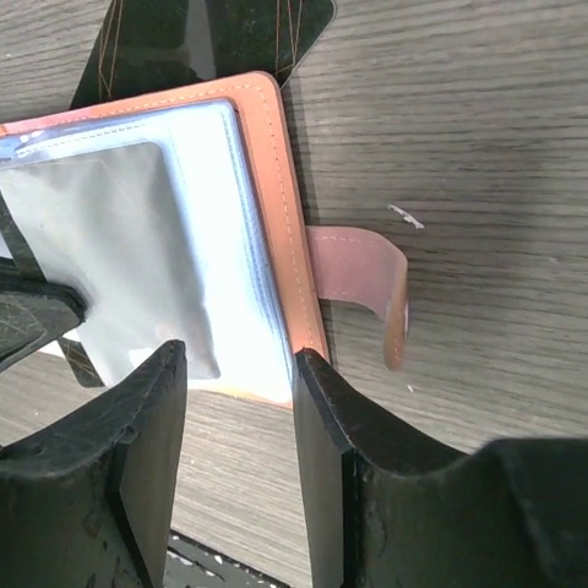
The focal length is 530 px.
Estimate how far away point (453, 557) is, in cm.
4.3
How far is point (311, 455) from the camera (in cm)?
10.2
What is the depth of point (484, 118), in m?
0.110
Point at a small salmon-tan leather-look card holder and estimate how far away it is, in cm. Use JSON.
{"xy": [64, 178], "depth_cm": 15.7}
